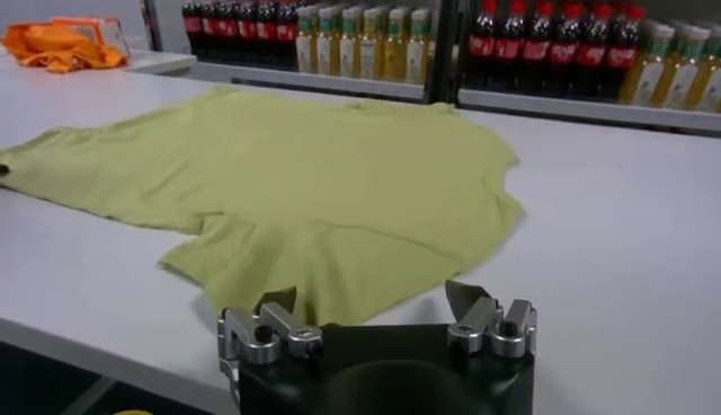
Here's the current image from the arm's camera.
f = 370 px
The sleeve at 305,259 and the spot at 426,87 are eighty-nine centimetres apart.
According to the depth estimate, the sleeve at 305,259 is twenty-six centimetres from the camera.
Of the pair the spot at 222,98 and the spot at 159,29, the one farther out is the spot at 159,29.
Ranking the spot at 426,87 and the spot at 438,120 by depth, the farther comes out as the spot at 426,87.
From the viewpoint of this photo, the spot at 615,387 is twenty centimetres away.
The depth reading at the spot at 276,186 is thirty-seven centimetres.
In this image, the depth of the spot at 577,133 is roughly fifty-seven centimetres.
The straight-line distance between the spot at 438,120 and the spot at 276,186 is thirty-one centimetres.
